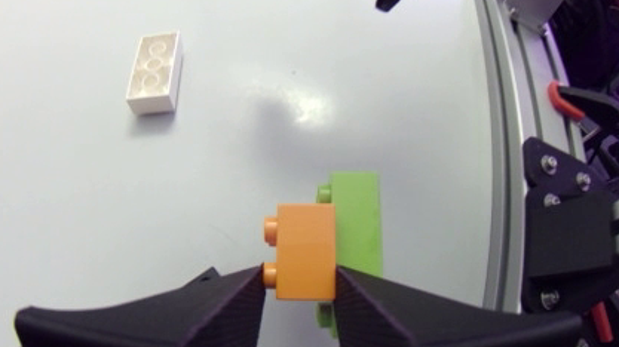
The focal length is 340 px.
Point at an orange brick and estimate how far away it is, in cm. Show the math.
Pixel: (300, 229)
Endpoints: (299, 205), (299, 298)
Apparent size = 298 - 205 = 93 px
Real size ≈ 3.4 cm
Distance from the camera = focal length * real size / apparent size = 340 * 3.4 / 93 = 12.4 cm
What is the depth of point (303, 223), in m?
0.124
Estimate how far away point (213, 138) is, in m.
0.218
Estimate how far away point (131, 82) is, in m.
0.207
